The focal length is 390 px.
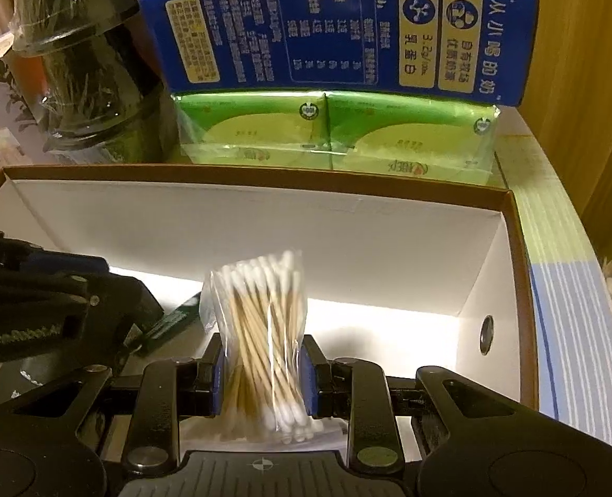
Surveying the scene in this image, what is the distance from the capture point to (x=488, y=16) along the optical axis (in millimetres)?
199

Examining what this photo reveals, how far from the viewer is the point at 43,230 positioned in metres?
0.283

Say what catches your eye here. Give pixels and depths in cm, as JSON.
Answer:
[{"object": "black box", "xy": [143, 301], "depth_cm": 24.5}, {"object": "tube", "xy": [179, 317], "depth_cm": 26.3}]

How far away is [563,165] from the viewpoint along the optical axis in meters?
0.545

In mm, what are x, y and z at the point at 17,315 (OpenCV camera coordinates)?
(-89, 21, 96)

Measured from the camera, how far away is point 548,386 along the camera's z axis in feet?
0.713

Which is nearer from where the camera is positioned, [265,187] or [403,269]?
[265,187]

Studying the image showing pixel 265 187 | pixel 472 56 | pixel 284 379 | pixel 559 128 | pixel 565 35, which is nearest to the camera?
pixel 284 379

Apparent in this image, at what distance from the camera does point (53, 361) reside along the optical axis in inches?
7.98

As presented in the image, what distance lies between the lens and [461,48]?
0.731 feet

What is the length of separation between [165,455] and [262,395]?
0.226 ft

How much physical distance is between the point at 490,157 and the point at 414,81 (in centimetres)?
8.6

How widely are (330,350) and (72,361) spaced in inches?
6.54

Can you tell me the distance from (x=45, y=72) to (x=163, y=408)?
0.349 meters

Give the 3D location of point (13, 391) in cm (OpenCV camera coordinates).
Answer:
(-18.7, 9.5, 19.0)

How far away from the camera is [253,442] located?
0.378 ft

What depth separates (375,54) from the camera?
24.3 centimetres

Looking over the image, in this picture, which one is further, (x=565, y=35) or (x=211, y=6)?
(x=565, y=35)
